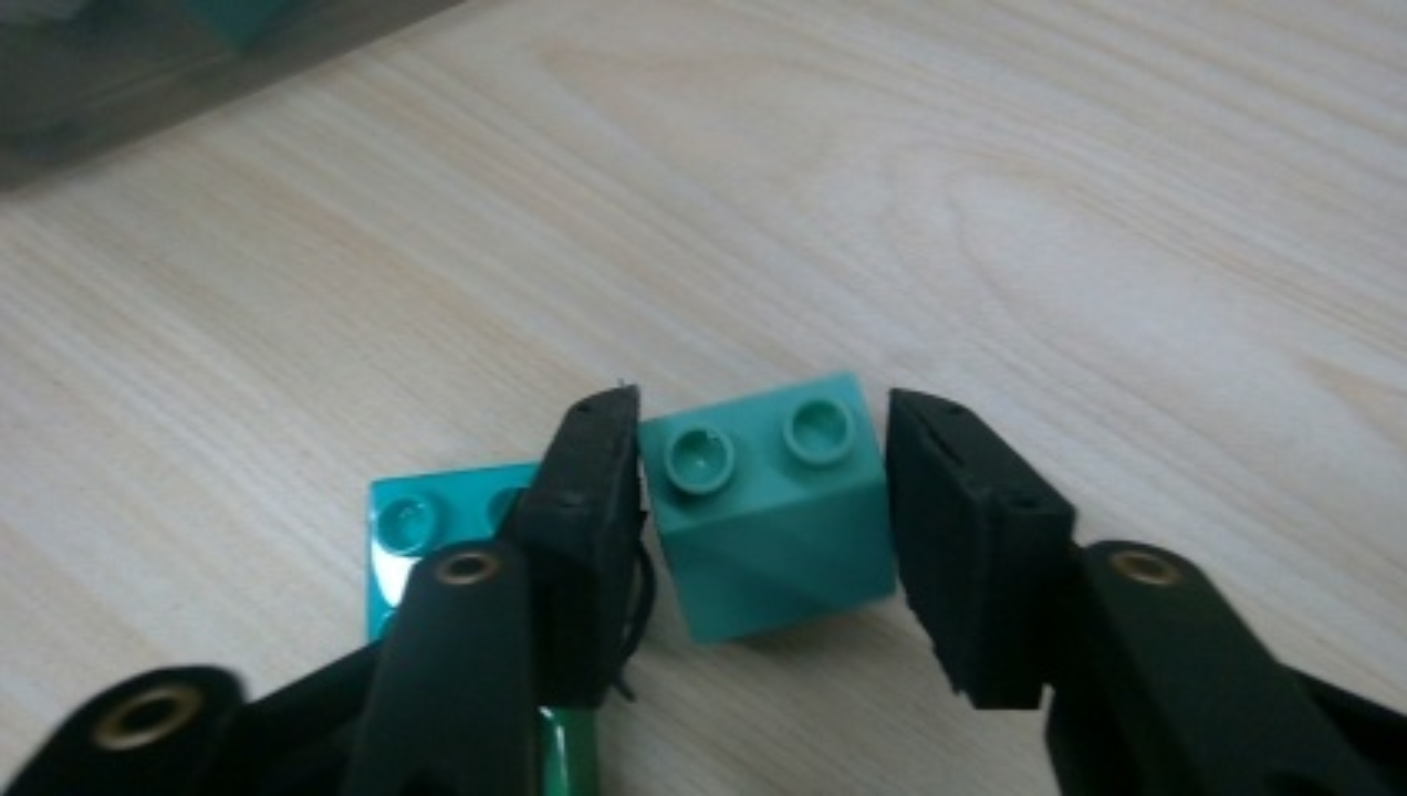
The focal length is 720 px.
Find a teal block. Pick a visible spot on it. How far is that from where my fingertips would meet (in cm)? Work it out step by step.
Where the fingertips would meet: at (759, 439), depth ≈ 11.2 cm
Teal block: at (764, 465), depth ≈ 8.8 cm
Ahead = object depth - fingertip depth = 8.8 - 11.2 = -2.4 cm
Right of the fingertips ≈ -0.1 cm
Down from the fingertips ≈ 0.2 cm
Distance = √(ahead² + right² + down²) = √((-2.4)² + (-0.1)² + 0.2²) = 2.4 cm
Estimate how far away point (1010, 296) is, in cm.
13.3
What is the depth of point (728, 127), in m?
0.145
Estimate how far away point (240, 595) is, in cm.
12.7
